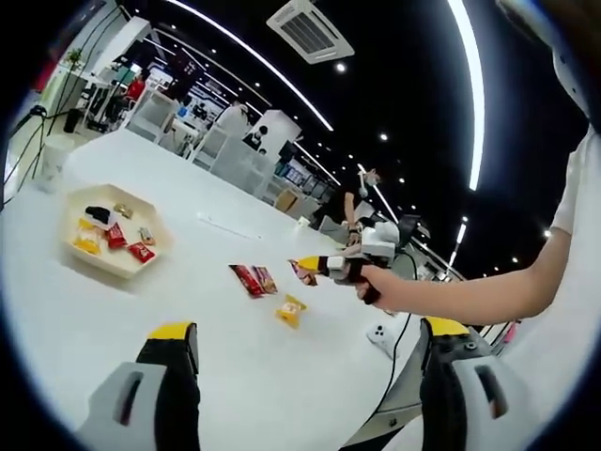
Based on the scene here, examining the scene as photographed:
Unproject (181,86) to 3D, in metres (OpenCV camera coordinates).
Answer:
(-1.306, -1.508, 1.356)

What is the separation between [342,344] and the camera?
0.403 meters

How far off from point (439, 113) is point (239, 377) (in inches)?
130.00

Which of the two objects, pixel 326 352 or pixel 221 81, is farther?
pixel 221 81

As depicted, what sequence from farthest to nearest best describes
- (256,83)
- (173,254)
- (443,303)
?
1. (256,83)
2. (173,254)
3. (443,303)

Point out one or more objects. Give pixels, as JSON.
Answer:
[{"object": "white short sleeve", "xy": [575, 178]}]

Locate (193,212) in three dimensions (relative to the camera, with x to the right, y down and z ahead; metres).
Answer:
(-0.308, -0.048, 0.482)

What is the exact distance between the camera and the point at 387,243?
13.52 inches

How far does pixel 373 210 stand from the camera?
17.249 feet

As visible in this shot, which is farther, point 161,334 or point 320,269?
point 320,269

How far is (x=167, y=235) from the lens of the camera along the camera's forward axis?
278 millimetres

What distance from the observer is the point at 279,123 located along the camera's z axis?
512.0cm

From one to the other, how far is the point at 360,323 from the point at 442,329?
0.557 m

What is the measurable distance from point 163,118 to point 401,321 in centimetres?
247.8

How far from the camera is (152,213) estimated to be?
0.293 meters

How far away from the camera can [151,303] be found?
184 millimetres

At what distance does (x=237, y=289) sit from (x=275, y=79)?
5.253 meters

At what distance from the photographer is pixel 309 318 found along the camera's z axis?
426 millimetres
